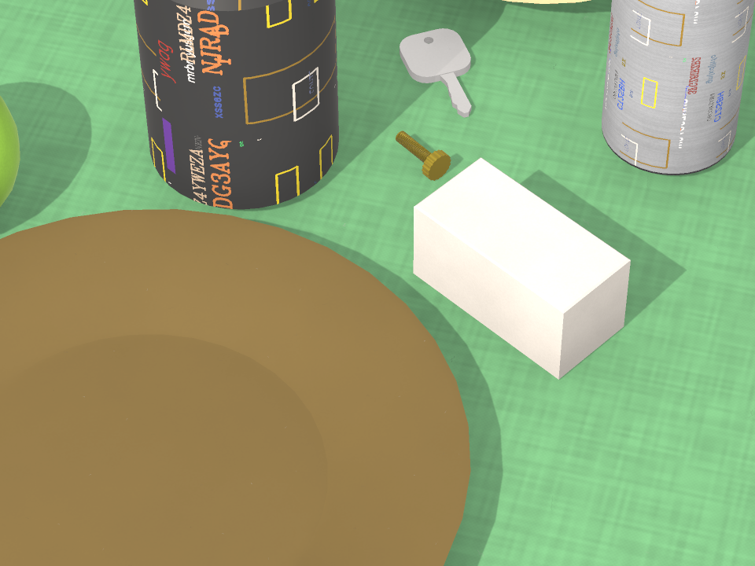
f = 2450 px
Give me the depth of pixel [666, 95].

roughly 92.1 centimeters

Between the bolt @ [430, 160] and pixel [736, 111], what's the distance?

roughly 12.0 centimeters

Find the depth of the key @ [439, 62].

roughly 99.7 centimeters

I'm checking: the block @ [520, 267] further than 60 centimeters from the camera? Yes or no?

yes

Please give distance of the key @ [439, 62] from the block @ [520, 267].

roughly 15.1 centimeters

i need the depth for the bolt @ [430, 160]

roughly 94.9 centimeters

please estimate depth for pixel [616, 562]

roughly 83.5 centimeters

